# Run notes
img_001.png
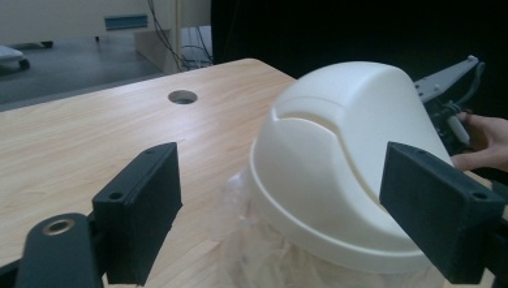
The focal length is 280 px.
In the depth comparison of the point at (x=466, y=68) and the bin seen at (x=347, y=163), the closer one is the bin seen at (x=347, y=163).
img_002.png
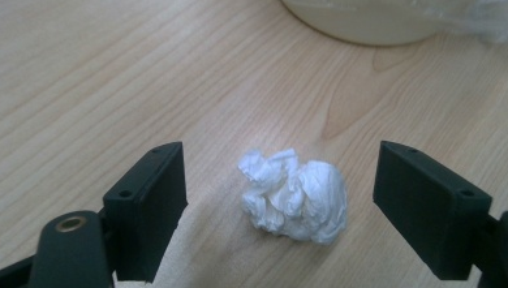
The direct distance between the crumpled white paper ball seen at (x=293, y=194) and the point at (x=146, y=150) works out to 7.6 centimeters.
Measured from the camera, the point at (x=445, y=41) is 17.6 centimeters away.
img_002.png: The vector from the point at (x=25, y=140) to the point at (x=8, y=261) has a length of 5.7 centimeters.
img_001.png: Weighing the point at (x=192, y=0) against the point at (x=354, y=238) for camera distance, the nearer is the point at (x=354, y=238).
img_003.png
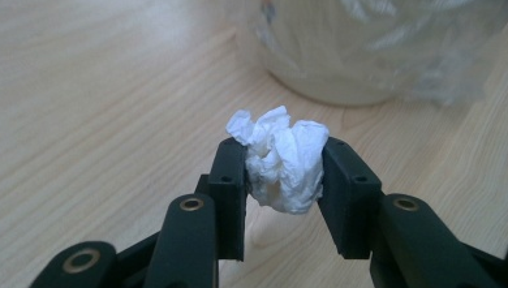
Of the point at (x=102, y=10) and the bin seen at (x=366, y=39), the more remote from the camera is the point at (x=102, y=10).
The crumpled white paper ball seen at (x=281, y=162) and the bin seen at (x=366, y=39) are 8.9 centimeters apart.
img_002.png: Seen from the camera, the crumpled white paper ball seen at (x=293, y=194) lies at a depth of 10.5 centimeters.
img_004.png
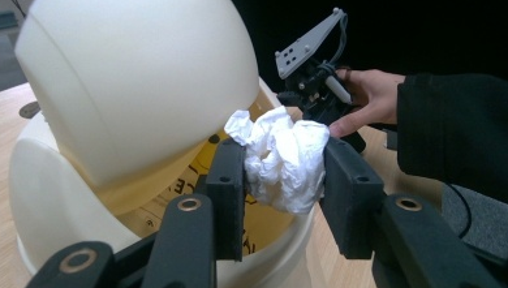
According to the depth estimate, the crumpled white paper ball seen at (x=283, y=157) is 9.1 centimeters from the camera.
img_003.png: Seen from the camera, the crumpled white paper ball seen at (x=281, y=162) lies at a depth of 9.3 centimeters.
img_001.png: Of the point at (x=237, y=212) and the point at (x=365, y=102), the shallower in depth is the point at (x=365, y=102).
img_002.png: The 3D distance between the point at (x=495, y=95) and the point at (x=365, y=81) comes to 7.4 centimeters.
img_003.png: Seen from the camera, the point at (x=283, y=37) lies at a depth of 17.0 centimeters.
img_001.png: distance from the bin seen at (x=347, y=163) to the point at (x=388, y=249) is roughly 4.6 centimeters
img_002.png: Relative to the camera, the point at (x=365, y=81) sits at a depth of 16.0 centimeters.
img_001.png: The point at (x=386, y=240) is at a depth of 13.3 centimeters.
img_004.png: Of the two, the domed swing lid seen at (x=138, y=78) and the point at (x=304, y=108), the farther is the point at (x=304, y=108).
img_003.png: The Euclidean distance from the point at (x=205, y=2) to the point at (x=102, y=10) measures 9.0 centimeters.
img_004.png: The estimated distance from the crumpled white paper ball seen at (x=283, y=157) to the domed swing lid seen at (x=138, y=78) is 5.0 centimeters.
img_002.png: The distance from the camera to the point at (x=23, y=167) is 13.2 centimeters.
